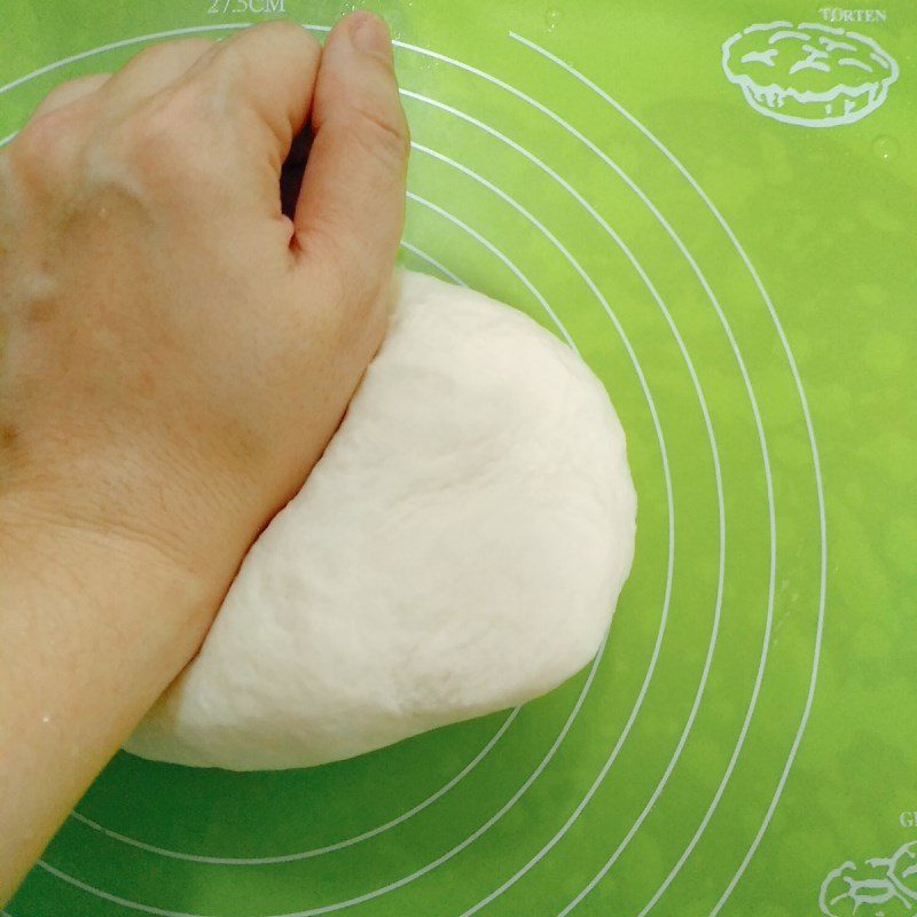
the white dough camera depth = 12.1 inches
